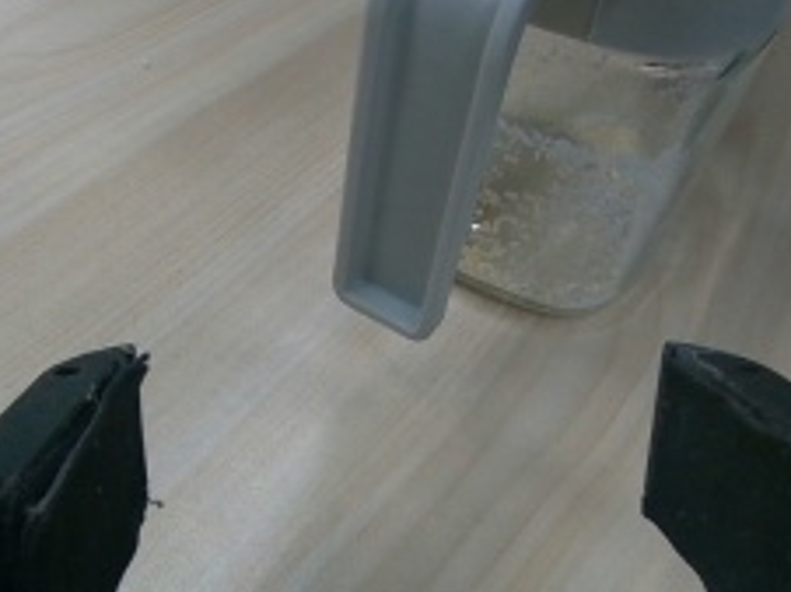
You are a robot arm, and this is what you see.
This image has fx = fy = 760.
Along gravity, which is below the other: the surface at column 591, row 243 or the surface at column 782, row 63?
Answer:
the surface at column 782, row 63
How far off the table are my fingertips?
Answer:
4.3 cm
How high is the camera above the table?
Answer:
13.6 cm
